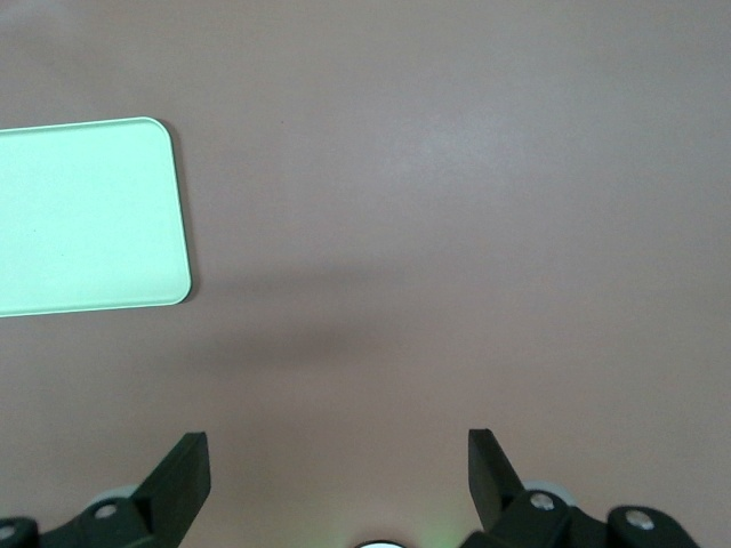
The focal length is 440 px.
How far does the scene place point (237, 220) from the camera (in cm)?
63.1

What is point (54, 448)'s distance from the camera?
0.706 meters

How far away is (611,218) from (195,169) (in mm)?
584

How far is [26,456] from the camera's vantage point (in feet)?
2.332

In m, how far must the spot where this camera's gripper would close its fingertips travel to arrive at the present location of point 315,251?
0.484

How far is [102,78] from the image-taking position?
60.5 centimetres

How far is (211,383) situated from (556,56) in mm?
673

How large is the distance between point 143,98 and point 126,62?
0.052m

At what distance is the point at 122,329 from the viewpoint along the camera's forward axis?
2.188 ft

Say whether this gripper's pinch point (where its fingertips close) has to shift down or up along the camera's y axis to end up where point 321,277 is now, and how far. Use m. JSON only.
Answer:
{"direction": "up", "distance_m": 0.057}

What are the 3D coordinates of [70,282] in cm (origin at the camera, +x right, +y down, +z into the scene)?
(-44.4, 1.0, 65.2)

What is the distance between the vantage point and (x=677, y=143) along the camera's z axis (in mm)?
587

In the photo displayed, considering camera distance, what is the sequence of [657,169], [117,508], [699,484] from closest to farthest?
[117,508]
[657,169]
[699,484]

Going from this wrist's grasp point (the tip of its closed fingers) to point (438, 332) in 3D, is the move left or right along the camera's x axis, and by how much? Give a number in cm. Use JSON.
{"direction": "right", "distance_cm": 11.2}

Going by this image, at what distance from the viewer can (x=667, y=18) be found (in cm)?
56.2

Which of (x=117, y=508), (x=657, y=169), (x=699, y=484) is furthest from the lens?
(x=699, y=484)

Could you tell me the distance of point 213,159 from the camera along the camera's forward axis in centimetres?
61.8

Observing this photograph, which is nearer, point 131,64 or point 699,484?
point 131,64

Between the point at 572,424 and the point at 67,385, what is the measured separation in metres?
0.781

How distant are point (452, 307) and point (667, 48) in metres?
0.439

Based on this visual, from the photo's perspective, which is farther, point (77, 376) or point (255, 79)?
point (77, 376)

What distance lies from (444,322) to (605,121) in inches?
13.72

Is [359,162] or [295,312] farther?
[295,312]

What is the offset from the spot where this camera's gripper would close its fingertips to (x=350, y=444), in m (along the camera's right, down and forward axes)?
(-0.018, 0.202, 0.519)

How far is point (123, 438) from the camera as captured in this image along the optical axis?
698 millimetres

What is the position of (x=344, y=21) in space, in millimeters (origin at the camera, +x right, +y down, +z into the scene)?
(-32, -337, 580)

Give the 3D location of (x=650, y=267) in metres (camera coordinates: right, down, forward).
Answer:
(0.397, -0.011, 0.617)
